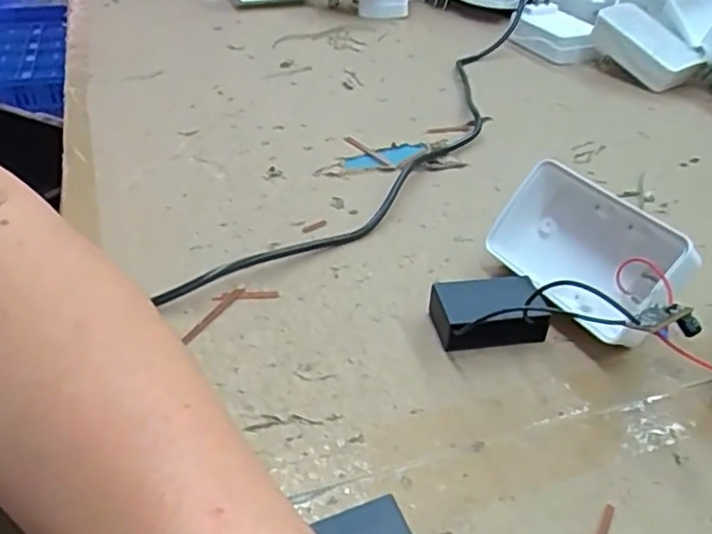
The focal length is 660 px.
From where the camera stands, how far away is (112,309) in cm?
20.4

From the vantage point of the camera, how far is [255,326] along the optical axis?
0.999 feet

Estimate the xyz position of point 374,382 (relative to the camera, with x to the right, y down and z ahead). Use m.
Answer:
(0.008, 0.049, 0.278)

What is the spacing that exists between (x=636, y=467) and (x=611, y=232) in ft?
0.382

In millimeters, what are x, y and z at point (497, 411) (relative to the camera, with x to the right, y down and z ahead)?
(58, 59, 268)

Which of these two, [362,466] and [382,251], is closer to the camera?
[362,466]

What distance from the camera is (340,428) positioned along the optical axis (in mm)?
259

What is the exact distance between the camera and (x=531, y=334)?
0.296 metres

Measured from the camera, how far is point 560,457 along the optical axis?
250 millimetres

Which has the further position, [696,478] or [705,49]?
[705,49]

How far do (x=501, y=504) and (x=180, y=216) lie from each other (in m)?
0.245

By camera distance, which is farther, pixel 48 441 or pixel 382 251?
pixel 382 251

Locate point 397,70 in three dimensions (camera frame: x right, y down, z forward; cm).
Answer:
(3.7, -17.6, 59.1)

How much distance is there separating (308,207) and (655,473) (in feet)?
0.764

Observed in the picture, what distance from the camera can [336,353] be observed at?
291mm

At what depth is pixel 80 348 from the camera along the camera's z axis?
0.614 feet

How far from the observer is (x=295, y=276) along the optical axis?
336 mm

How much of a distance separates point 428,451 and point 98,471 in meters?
0.127

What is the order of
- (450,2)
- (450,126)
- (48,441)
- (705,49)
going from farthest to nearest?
(450,2), (705,49), (450,126), (48,441)

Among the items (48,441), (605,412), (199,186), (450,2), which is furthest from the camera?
(450,2)

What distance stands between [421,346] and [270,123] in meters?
0.253

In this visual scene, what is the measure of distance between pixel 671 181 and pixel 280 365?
30.0 centimetres

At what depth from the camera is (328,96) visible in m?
0.553
